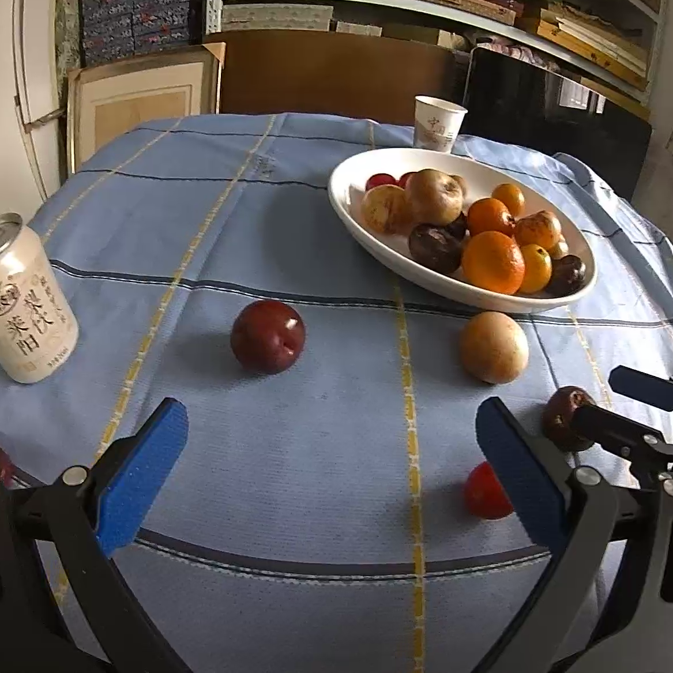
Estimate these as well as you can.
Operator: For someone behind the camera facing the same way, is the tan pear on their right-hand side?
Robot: Yes.
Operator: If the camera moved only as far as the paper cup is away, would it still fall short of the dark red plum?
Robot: No.
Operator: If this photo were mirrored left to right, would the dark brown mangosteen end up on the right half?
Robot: No.
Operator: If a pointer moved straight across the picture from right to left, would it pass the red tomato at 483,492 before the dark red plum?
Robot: Yes.
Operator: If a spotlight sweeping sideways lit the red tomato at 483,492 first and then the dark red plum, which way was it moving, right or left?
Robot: Left.
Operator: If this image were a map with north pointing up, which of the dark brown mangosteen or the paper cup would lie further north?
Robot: The paper cup.
